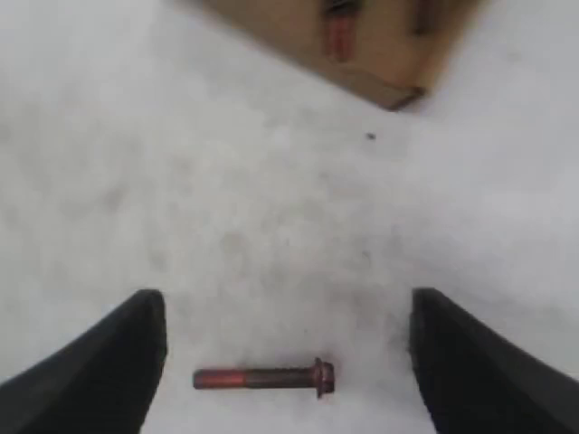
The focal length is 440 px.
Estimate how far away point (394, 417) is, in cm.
25.2
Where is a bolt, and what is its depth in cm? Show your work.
Position in the image: (263, 376)
Edges: (193, 377), (334, 377)
Span in the image = 334 − 193 = 141 px
Real span ≈ 7.7 cm
Depth = focal length × real span / span in the image = 440 × 7.7 / 141 = 24.0 cm
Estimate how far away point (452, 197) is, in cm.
26.2
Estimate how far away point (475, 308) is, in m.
0.259
